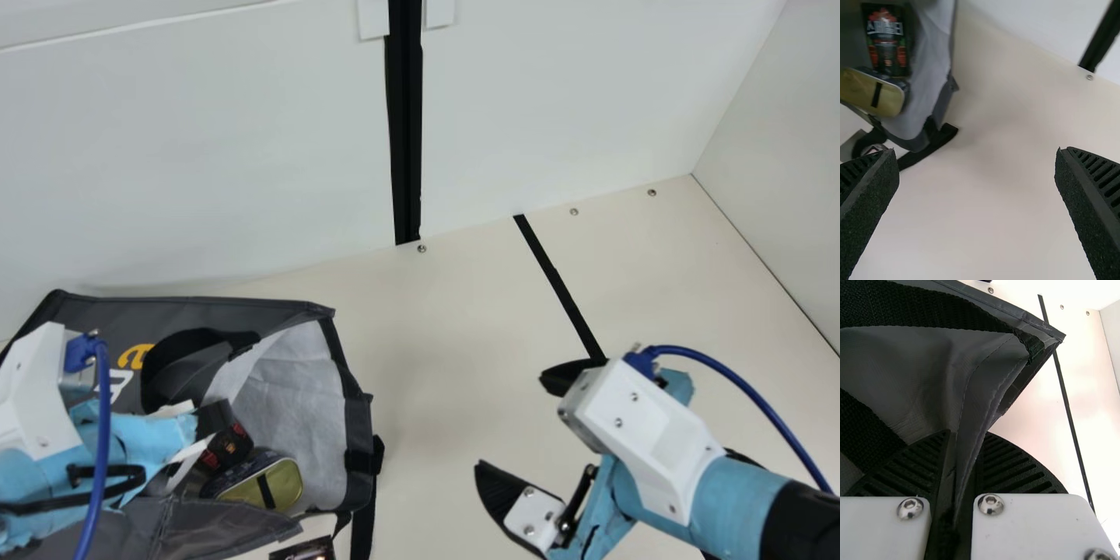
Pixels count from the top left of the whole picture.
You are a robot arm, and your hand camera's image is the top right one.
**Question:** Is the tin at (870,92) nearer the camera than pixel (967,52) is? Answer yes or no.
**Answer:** yes

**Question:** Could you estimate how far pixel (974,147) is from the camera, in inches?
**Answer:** I'd estimate 15.4 in.

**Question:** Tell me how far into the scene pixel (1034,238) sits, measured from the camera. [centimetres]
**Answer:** It's 32.6 cm away.

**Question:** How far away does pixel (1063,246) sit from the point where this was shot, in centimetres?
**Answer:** Somewhere near 32.1 cm.

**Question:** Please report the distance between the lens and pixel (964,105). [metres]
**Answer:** Maybe 0.431 m.

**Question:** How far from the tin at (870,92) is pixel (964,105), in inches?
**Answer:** Around 6.2 in.

